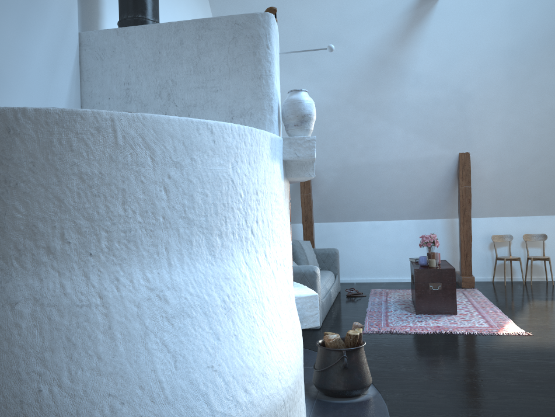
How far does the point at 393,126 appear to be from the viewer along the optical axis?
692 cm

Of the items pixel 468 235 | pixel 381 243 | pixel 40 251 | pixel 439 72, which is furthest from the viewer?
pixel 381 243

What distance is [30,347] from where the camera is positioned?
1757mm

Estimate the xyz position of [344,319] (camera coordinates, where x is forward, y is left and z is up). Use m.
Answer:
(5.47, -0.70, -1.17)

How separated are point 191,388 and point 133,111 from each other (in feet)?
5.94

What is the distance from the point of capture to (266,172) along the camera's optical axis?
2.65m

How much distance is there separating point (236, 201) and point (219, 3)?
4473 mm

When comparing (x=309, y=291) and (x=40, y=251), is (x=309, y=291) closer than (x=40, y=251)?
No

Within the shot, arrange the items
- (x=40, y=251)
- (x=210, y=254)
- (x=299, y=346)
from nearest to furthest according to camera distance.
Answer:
(x=40, y=251) < (x=210, y=254) < (x=299, y=346)

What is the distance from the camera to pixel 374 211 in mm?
7946

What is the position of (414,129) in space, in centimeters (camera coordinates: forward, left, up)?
(691, -183, 106)

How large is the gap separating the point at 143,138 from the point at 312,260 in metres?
5.07

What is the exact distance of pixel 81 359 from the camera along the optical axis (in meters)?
1.77

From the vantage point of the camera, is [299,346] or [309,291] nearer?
[299,346]

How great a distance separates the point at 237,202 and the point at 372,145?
5.07 m

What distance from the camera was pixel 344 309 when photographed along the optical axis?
6.03 m

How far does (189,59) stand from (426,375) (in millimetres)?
2604

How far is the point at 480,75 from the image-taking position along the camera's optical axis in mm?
6303

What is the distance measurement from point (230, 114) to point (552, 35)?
472 cm

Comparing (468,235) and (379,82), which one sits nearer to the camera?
(379,82)

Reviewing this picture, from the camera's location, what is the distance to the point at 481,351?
162 inches

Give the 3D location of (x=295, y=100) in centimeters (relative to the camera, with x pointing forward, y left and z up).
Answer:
(296, -10, 62)

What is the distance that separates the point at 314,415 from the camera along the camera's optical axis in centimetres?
299
